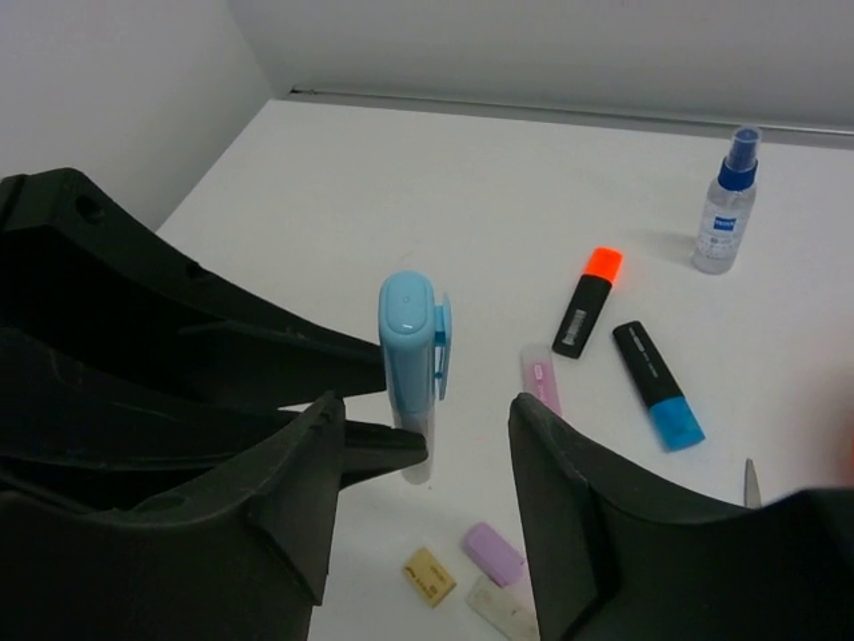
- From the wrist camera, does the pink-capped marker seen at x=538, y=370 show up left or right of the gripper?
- right
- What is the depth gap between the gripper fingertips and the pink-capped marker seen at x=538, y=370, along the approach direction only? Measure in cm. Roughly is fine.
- about 17 cm
